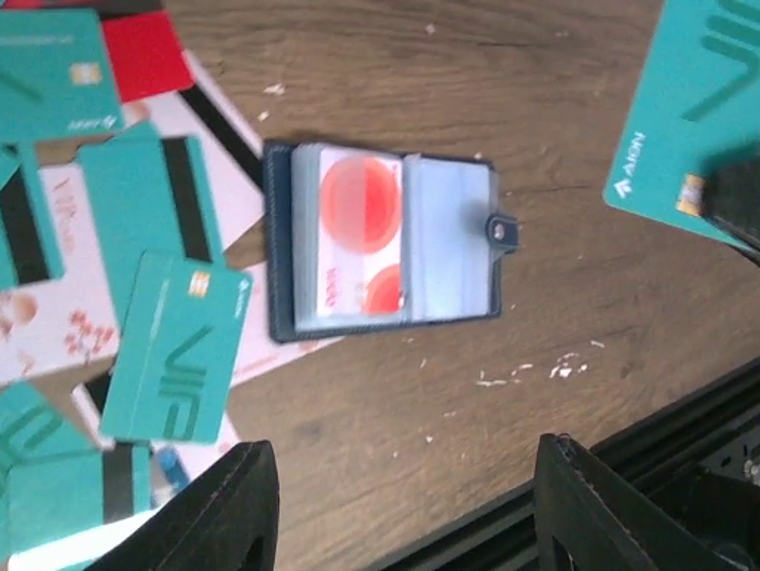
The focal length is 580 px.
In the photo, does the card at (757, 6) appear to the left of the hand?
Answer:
no
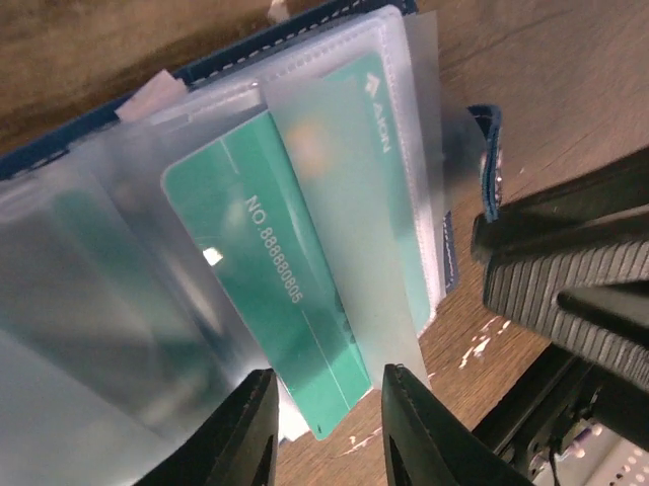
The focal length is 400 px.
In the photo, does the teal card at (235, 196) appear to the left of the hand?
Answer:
yes
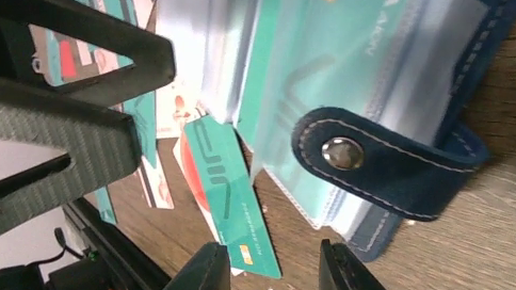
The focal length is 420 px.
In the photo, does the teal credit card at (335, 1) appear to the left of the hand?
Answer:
no
